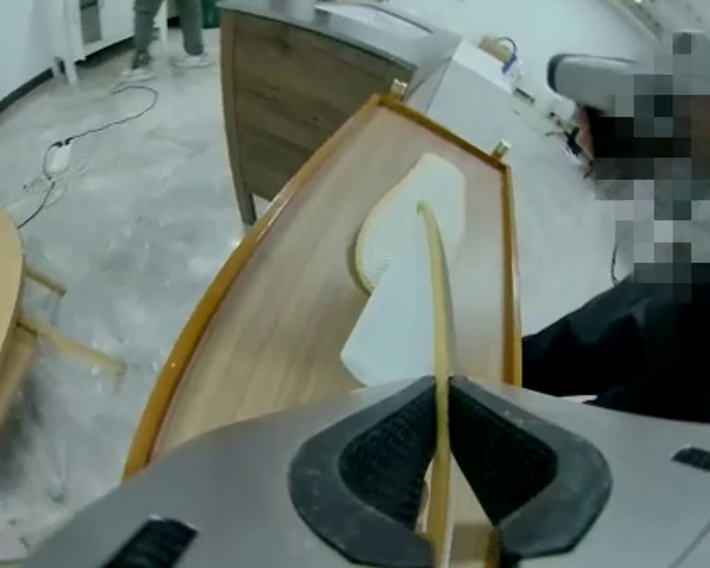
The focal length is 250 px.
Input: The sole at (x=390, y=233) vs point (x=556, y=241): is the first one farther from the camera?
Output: No
